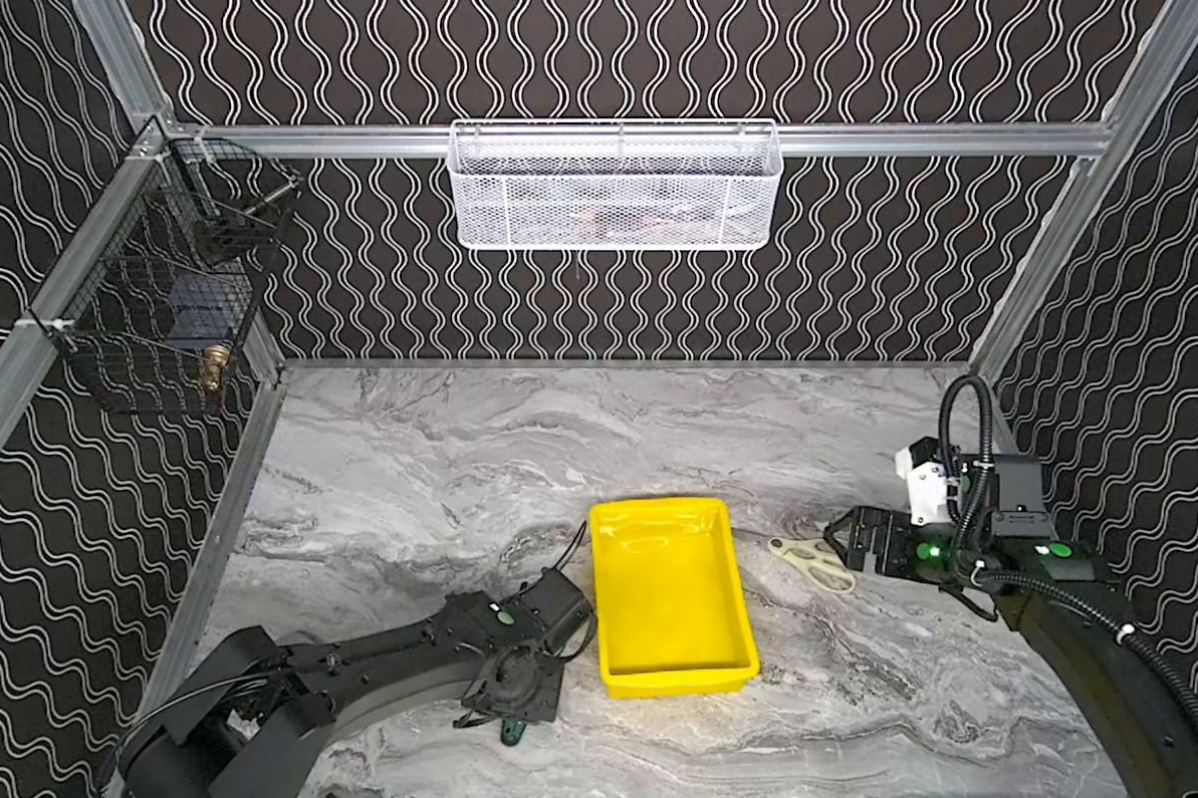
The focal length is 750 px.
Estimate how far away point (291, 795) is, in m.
0.458
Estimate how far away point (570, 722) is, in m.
0.870
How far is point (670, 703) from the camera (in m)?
0.880
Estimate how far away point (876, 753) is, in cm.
84.9
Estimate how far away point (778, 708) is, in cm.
87.9
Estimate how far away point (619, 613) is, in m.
0.940
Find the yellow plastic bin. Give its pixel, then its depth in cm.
(673, 609), 94.0 cm
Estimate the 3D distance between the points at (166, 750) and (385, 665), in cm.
13.7
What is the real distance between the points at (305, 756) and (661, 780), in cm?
49.8
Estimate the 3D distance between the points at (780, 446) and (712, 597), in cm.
28.4
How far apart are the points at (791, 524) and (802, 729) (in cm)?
28.1
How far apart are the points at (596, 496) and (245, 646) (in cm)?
64.9
